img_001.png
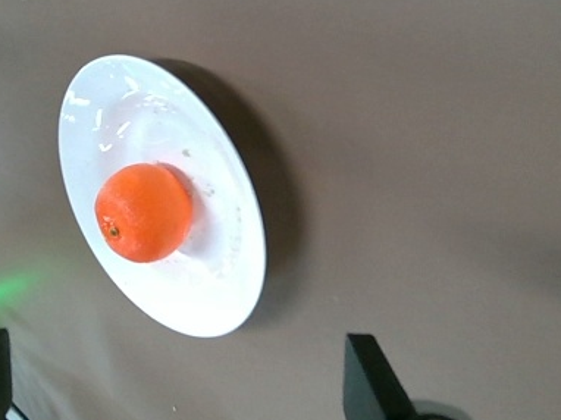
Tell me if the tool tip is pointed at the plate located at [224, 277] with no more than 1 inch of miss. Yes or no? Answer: No.
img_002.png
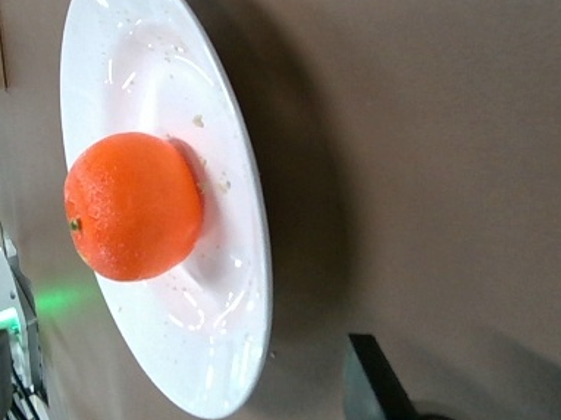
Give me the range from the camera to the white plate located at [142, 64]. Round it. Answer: 12 inches.
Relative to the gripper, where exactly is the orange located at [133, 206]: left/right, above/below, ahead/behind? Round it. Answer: 1 inch left, 1 inch up, 4 inches forward.
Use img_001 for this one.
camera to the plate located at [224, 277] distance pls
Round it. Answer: 16 inches.
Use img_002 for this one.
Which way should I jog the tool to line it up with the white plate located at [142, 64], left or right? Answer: Left.
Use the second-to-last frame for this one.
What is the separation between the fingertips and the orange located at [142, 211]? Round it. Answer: 10 inches.
